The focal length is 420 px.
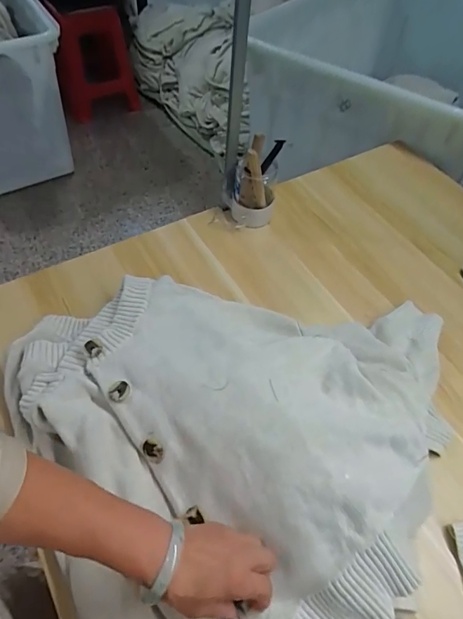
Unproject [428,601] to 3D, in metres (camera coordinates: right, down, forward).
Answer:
(0.227, 0.336, 0.489)

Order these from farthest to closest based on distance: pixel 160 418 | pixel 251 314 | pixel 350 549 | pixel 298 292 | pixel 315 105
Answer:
pixel 315 105, pixel 298 292, pixel 251 314, pixel 160 418, pixel 350 549

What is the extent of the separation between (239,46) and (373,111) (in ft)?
1.988

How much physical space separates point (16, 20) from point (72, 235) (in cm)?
83.2

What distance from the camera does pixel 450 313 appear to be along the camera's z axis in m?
0.760

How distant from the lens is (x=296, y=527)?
42.8 cm

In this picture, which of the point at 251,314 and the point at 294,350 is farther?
the point at 251,314

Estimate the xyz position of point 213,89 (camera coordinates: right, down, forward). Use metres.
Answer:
(-0.091, -1.091, 2.101)

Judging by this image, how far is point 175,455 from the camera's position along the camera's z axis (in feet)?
1.569

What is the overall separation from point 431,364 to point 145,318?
433mm

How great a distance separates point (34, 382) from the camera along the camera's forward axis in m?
0.550

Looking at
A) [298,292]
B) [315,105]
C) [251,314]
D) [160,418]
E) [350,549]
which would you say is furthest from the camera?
[315,105]

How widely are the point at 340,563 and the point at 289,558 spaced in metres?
0.050

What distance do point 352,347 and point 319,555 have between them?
0.970 ft

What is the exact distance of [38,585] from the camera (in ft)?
2.170

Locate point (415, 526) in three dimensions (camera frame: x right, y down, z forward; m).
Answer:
(0.227, 0.268, 0.524)

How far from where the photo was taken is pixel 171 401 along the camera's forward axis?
19.39 inches

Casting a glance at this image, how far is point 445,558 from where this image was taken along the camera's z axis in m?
0.512

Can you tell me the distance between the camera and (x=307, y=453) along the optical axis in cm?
44.3

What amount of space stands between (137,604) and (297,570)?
0.562ft

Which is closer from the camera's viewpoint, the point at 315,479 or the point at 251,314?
the point at 315,479

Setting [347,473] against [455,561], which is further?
[455,561]

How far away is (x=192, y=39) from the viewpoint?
8.095 feet
